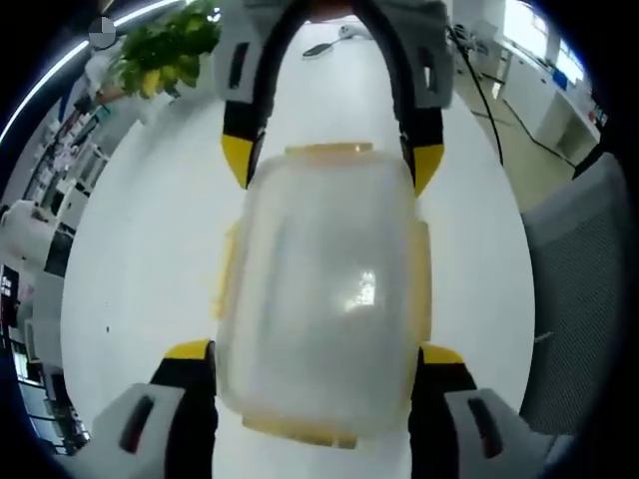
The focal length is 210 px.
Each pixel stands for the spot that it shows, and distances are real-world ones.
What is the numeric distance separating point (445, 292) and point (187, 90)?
0.645 meters

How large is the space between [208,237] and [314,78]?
349 millimetres

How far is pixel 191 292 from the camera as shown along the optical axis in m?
0.197

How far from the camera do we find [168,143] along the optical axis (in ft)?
1.109

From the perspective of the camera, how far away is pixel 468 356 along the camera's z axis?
130 mm

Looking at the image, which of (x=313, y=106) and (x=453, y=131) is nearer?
(x=453, y=131)

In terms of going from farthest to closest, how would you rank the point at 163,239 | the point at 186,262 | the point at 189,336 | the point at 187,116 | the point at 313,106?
the point at 187,116 > the point at 313,106 > the point at 163,239 > the point at 186,262 > the point at 189,336

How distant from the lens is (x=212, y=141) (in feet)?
0.946

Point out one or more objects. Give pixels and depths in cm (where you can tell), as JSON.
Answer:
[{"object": "white table", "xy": [140, 249], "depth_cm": 24.0}, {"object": "grey mesh chair", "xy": [574, 289]}, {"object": "clear plastic food container", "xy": [319, 289]}]

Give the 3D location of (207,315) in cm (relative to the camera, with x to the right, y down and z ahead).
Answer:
(-11.1, 7.0, 18.5)

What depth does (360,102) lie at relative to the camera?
25.8cm

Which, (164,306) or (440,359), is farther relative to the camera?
(164,306)

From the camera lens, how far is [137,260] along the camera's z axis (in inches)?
9.23

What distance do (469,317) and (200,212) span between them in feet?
1.027

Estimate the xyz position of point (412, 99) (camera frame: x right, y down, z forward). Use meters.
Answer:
(0.046, -0.071, 0.075)

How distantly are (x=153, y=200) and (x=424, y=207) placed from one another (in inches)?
15.58

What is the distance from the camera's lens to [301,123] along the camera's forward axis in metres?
0.257

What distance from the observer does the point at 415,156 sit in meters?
0.101
